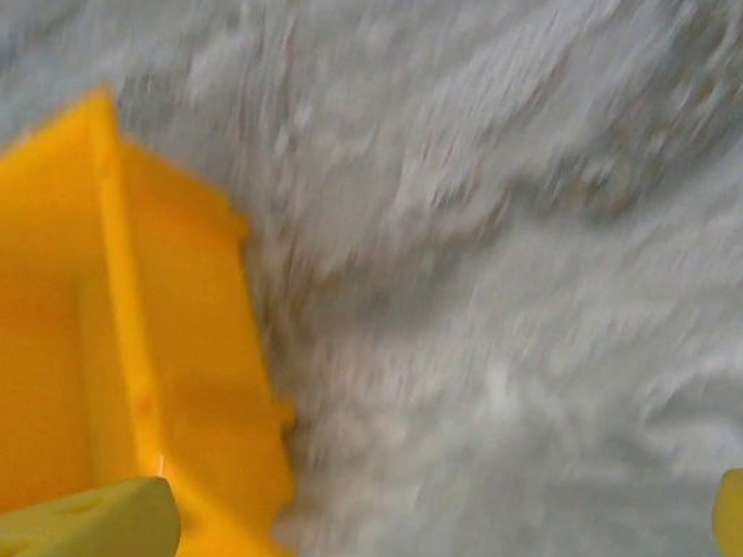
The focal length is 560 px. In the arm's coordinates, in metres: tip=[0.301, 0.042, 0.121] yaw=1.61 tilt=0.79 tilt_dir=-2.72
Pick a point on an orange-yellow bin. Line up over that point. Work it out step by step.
Orange-yellow bin: pixel (99, 362)
Spot straight below the gripper: (558, 470)
Error right in the picture ≈ -0.216 m
Error up in the picture ≈ 0.053 m
Picture right, in the arm's axes = (cos(yaw), sin(yaw)) = (cos(1.61), sin(1.61)) = (-0.039, 0.999)
Picture up, in the arm's axes = (-sin(yaw), cos(yaw)) = (-0.999, -0.039)
Move = error right · picture right + error up · picture up = -0.216 · (-0.039, 0.999) + 0.053 · (-0.999, -0.039) = (-0.045, -0.218) m
New position = tip + move = (0.301, 0.042) + (-0.045, -0.218) = (0.256, -0.176) m
Length of the move = √((-0.045)² + (-0.218)²) = 0.223 m
Already lined up (within 0.02 m)? 0.223 ≥ 0.02, so no
